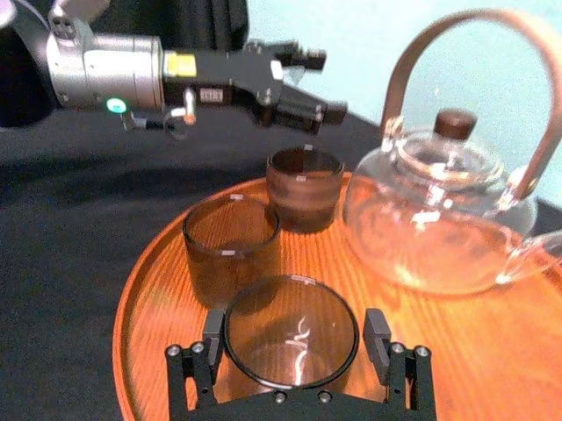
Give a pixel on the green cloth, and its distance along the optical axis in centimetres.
Not in this picture.
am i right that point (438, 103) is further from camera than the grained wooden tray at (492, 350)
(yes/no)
Yes.
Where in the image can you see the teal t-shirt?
Not in frame.
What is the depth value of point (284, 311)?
About 19.4 cm.
